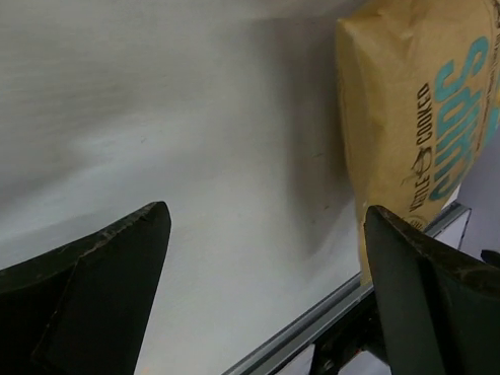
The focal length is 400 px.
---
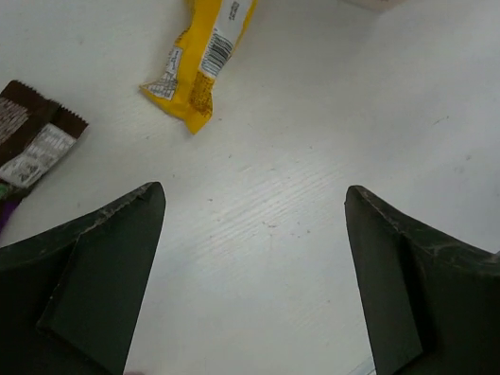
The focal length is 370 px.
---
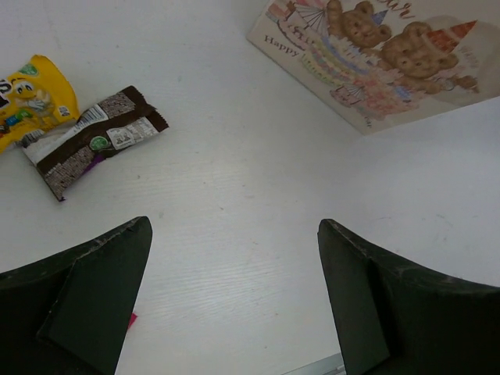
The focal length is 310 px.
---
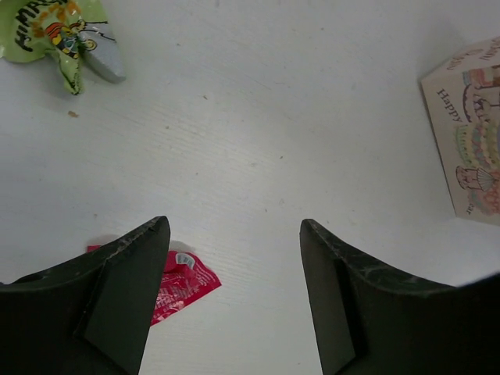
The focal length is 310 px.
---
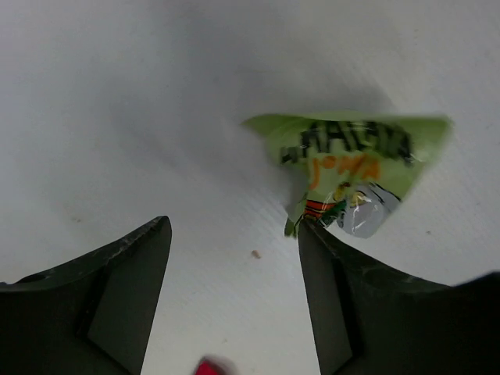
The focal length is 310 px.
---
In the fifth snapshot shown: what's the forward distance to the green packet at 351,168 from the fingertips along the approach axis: 1.7 centimetres
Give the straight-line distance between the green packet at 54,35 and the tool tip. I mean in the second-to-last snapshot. 16.6 centimetres
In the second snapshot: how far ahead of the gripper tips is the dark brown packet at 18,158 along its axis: 6.0 centimetres
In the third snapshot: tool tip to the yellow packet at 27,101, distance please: 22.9 centimetres
